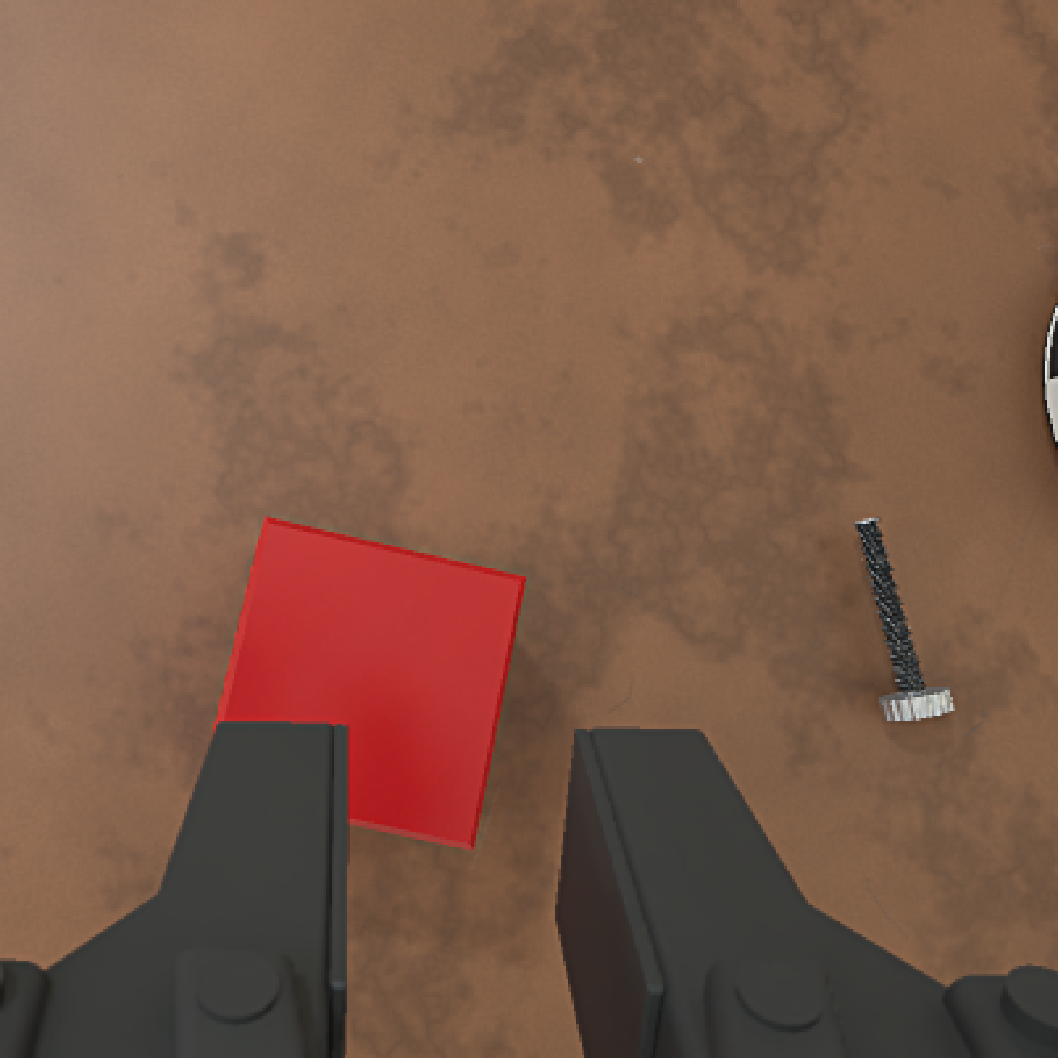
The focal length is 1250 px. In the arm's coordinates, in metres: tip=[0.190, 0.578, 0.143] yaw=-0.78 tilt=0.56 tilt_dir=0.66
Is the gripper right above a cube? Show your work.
Cube: at (380, 669)
Going straight down, the gripper lands at: (354, 745)
Offset right in the picture ≈ 0.004 m
Offset up in the picture ≈ 0.011 m
Picture right, in the arm's axes = (cos(yaw), sin(yaw)) = (cos(-0.78), sin(-0.78)) = (0.711, -0.703)
Picture up, in the arm's axes = (-sin(yaw), cos(yaw)) = (0.703, 0.711)
Move = offset right × picture right + offset up × picture up = 0.004 × (0.711, -0.703) + 0.011 × (0.703, 0.711) = (0.011, 0.005) m
Goal = tip + move = (0.190, 0.578) + (0.011, 0.005) = (0.201, 0.583) m
Length of the move = √(0.011² + 0.005²) = 0.012 m
Lined up (within 0.02 m)? 0.012 < 0.02, so yes
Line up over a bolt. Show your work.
Bolt: at (898, 638)
Going straight down, the gripper lands at: (354, 745)
Offset right in the picture ≈ 0.101 m
Offset up in the picture ≈ 0.018 m
Picture right, in the arm's axes = (cos(yaw), sin(yaw)) = (cos(-0.78), sin(-0.78)) = (0.711, -0.703)
Picture up, in the arm's axes = (-sin(yaw), cos(yaw)) = (0.703, 0.711)
Move = offset right × picture right + offset up × picture up = 0.101 × (0.711, -0.703) + 0.018 × (0.703, 0.711) = (0.084, -0.058) m
Goal = tip + move = (0.190, 0.578) + (0.084, -0.058) = (0.274, 0.520) m
Length of the move = √(0.084² + (-0.058)²) = 0.102 m
Already lined up (within 0.02 m)? 0.102 ≥ 0.02, so no
